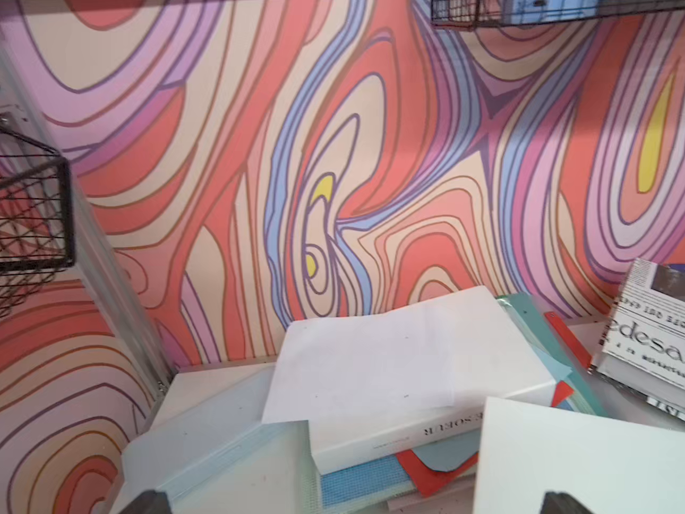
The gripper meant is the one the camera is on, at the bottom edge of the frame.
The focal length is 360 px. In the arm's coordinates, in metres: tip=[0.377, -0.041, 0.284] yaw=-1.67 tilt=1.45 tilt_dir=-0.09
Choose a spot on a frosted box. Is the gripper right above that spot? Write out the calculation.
Frosted box: at (203, 435)
Going straight down, the gripper lands: below the picture
Gap right in the picture ≈ -0.219 m
Gap up in the picture ≈ 0.223 m
Picture right, in the arm's axes = (cos(yaw), sin(yaw)) = (cos(-1.67), sin(-1.67)) = (-0.099, -0.995)
Picture up, in the arm's axes = (-sin(yaw), cos(yaw)) = (0.995, -0.099)
Move = gap right × picture right + gap up × picture up = -0.219 × (-0.099, -0.995) + 0.223 × (0.995, -0.099) = (0.244, 0.196) m
Target = tip + move = (0.377, -0.041) + (0.244, 0.196) = (0.621, 0.155) m
Distance to move = √(0.244² + 0.196²) = 0.313 m
Lined up (within 0.02 m)? 0.313 ≥ 0.02, so no
